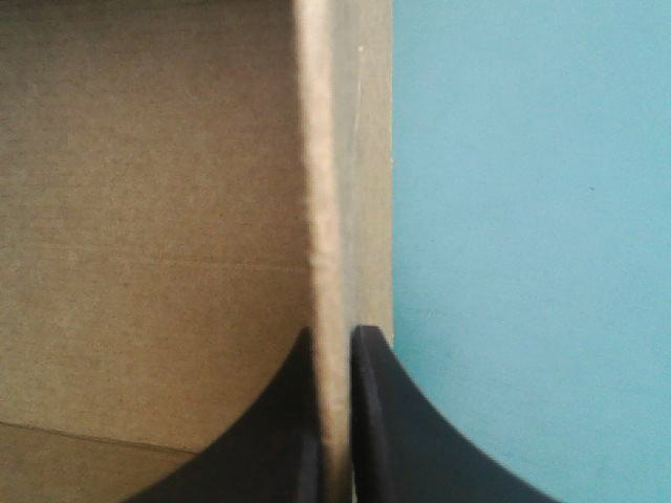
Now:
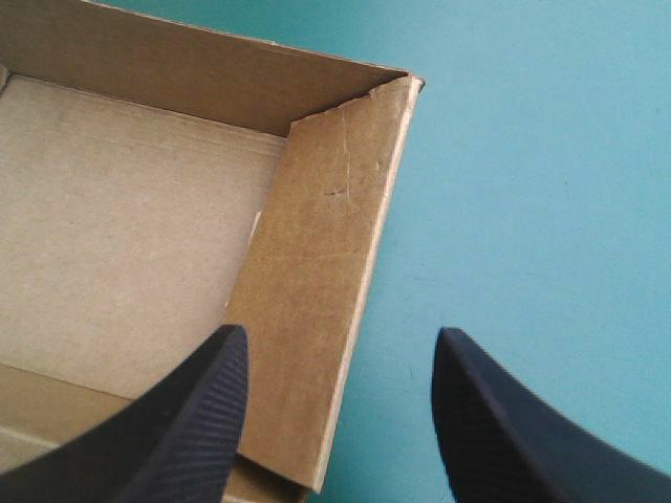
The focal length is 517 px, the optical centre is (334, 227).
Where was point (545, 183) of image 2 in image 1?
[576, 194]
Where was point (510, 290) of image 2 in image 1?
[532, 324]
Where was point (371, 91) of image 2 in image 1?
moved
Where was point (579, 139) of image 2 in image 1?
[617, 136]
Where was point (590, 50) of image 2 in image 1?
[634, 18]
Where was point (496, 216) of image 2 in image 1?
[517, 237]
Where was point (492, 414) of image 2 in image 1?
on the gripper
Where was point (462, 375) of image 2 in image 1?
on the gripper
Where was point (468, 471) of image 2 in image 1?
on the gripper
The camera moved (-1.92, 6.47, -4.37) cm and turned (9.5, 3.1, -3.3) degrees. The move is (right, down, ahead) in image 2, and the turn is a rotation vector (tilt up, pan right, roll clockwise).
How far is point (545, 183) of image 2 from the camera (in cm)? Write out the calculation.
Match in image 1: (576, 194)
Lens distortion: small
Without the rotation = (576, 194) rotated by (-9.5, -3.1, 3.3) degrees = (543, 293)
Disparity in y = 293 - 183 = 110 px
Pixels from centre = 293 - 227 = 66 px
Depth = (focal length * move down - pixels from centre * move ahead) / disparity = (517 * 6.47 - 66 * (-4.37)) / 110 = (3344.99 - (-288.42)) / 110 = 3633.41 / 110 = 33.0 cm
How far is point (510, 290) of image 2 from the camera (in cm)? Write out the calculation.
Match in image 1: (532, 324)
Lens distortion: small
Without the rotation = (532, 324) rotated by (-9.5, -3.1, 3.3) degrees = (501, 425)
Disparity in y = 425 - 290 = 135 px
Pixels from centre = 425 - 227 = 198 px
Depth = (focal length * move down - pixels from centre * move ahead) / disparity = (517 * 6.47 - 198 * (-4.37)) / 135 = (3344.99 - (-865.26)) / 135 = 4210.25 / 135 = 31.2 cm
